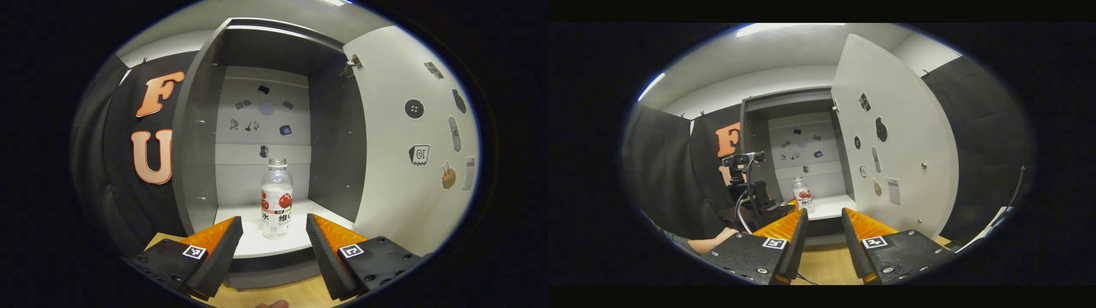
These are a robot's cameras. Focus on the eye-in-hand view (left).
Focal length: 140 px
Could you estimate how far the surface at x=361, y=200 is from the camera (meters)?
I'd say 0.251 m.
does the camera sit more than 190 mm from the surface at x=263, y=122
yes
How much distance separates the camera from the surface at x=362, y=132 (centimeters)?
Looks like 25.5 cm.
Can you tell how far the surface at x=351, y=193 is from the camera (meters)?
It's about 0.281 m away.
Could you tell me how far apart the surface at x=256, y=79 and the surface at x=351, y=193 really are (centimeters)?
46.1 cm
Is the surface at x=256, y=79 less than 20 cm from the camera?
no
